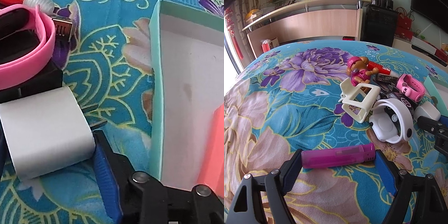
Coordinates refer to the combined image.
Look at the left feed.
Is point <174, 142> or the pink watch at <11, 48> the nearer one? the pink watch at <11, 48>
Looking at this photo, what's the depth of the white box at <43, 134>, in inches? approximately 4.1 inches
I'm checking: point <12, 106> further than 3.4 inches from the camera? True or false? true
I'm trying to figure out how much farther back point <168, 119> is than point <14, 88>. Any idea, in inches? approximately 1.7 inches
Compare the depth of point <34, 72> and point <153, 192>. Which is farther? point <34, 72>
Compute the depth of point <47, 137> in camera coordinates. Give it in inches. approximately 4.1 inches
